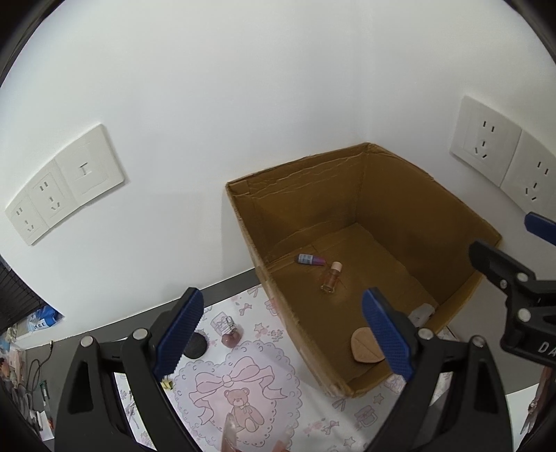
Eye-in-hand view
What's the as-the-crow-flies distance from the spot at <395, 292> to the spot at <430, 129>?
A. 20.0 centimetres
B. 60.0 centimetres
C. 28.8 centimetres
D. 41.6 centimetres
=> C. 28.8 centimetres
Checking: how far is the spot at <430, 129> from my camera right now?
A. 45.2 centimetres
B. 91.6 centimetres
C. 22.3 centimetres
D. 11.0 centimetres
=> C. 22.3 centimetres
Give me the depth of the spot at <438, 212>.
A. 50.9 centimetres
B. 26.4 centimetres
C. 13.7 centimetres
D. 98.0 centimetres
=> B. 26.4 centimetres
